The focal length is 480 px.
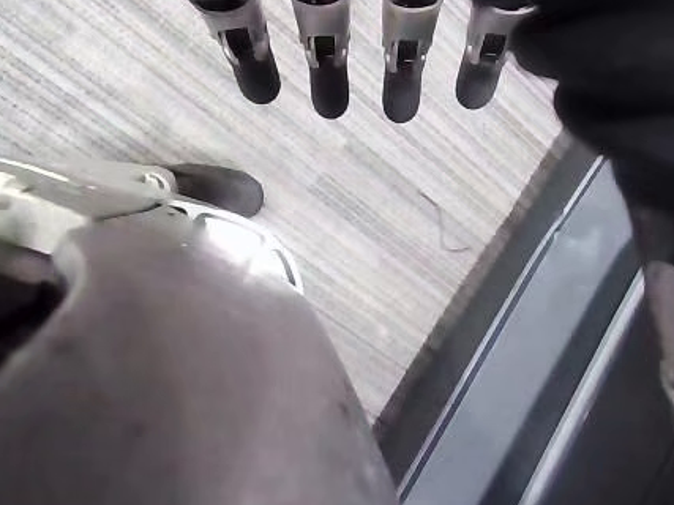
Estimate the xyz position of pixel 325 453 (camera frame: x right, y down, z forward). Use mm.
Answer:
(-2, 42, 104)

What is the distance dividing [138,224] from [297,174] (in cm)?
43.9

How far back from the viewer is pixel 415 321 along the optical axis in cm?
63.8

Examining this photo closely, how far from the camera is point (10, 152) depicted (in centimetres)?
51.9

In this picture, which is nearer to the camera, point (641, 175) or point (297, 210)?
point (641, 175)

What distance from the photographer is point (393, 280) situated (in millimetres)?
626

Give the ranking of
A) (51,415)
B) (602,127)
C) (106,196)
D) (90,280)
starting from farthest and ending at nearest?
1. (106,196)
2. (90,280)
3. (51,415)
4. (602,127)

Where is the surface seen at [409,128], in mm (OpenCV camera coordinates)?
(96, -162, 610)

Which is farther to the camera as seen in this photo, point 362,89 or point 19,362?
point 362,89

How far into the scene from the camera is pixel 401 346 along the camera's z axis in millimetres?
638

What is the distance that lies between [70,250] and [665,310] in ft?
0.45

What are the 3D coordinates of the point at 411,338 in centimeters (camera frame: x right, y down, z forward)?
(10.1, 11.3, 63.9)

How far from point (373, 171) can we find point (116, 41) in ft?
1.03

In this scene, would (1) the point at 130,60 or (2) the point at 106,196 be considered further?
(1) the point at 130,60

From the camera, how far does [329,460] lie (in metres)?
0.10

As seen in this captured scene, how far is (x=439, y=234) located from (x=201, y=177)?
306 millimetres

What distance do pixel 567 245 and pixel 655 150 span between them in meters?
0.54

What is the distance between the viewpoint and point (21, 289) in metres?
0.11

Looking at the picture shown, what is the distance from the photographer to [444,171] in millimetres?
627

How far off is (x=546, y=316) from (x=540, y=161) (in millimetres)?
238

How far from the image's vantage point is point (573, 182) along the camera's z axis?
0.57 metres

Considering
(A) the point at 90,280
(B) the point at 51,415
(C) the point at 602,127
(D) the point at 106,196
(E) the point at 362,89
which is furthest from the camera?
(E) the point at 362,89

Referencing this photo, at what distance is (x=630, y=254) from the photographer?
0.58m
